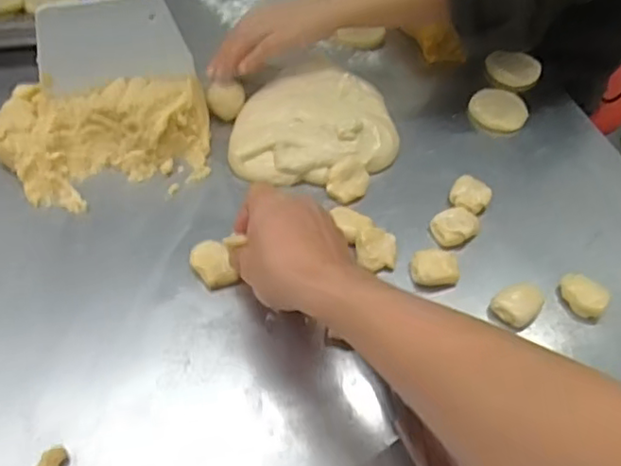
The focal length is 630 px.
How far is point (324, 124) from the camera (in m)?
0.65
